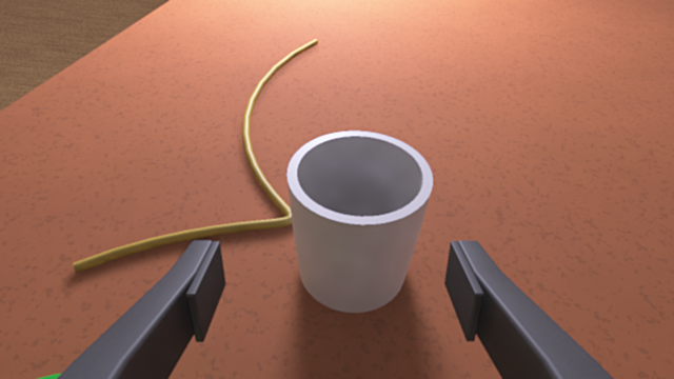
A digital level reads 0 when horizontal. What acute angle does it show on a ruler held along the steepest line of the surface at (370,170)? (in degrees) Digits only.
88
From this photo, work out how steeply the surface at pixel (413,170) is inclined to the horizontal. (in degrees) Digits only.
89
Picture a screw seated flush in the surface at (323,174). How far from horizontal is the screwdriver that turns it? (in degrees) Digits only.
2
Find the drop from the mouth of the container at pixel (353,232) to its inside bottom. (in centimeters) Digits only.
6.7
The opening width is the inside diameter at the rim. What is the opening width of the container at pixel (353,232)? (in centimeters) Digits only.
5.7
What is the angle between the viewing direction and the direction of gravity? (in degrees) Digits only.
48
